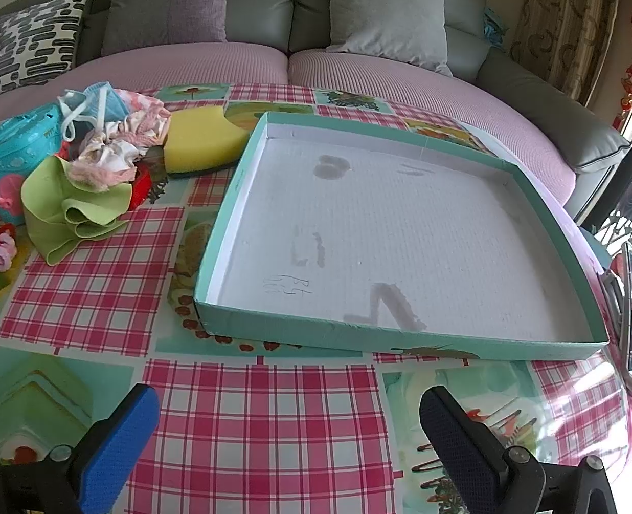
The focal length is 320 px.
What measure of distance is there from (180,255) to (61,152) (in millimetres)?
155

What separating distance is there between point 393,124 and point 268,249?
0.302 meters

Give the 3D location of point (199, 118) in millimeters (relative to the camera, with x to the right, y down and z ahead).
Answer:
(-109, -139, 272)

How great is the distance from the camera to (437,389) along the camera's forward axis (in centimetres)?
9.3

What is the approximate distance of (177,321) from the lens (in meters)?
0.161

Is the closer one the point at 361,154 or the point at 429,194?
the point at 429,194

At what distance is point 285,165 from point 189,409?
0.708 feet

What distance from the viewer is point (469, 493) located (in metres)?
0.060

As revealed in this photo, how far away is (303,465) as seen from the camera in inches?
4.59

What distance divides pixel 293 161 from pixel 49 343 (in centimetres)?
24.5

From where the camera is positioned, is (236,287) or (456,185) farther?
(456,185)

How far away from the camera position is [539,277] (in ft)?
0.744

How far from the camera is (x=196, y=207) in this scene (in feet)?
0.745

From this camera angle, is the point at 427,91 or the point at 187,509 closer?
the point at 187,509

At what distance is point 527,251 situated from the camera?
0.247m

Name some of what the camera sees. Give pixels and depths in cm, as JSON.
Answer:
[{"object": "desk", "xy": [250, 445], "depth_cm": 12.0}]

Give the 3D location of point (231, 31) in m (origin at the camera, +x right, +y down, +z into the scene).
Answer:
(-0.250, -0.749, 0.811)

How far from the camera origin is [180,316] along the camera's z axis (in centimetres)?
16.4
